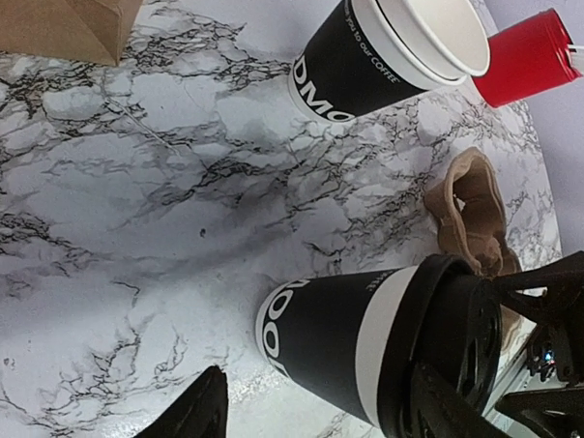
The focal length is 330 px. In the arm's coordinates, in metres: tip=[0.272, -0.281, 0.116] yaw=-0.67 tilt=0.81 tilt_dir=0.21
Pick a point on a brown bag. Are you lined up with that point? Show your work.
Brown bag: pixel (72, 16)
Spot straight below the gripper: (219, 327)
Offset right in the picture ≈ -0.105 m
Offset up in the picture ≈ 0.159 m
Picture right, in the arm's axes = (cos(yaw), sin(yaw)) = (cos(-0.67), sin(-0.67)) = (0.784, -0.621)
Picture up, in the arm's axes = (-sin(yaw), cos(yaw)) = (0.621, 0.784)
Move = offset right * picture right + offset up * picture up = -0.105 * (0.784, -0.621) + 0.159 * (0.621, 0.784) = (0.016, 0.190) m
Target = tip + move = (0.272, -0.281) + (0.016, 0.190) = (0.288, -0.091) m
Distance to move = sqrt(0.016^2 + 0.190^2) = 0.191 m
Lined up (within 0.02 m)? 0.191 >= 0.02, so no
